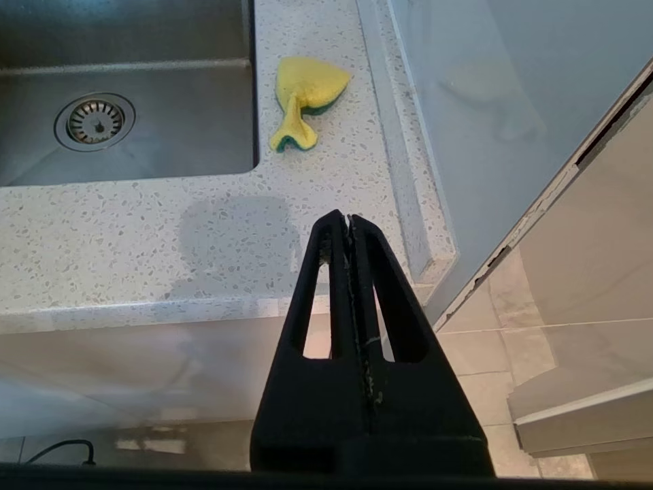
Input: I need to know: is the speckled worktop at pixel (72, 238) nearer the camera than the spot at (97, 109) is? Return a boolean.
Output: True
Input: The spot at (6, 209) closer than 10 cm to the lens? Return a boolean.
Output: False
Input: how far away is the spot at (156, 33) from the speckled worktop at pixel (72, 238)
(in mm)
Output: 477 mm.
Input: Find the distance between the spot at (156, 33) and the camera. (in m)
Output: 0.639 m.
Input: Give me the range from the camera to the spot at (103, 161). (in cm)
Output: 59.0 cm.
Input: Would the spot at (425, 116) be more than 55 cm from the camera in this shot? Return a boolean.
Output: False
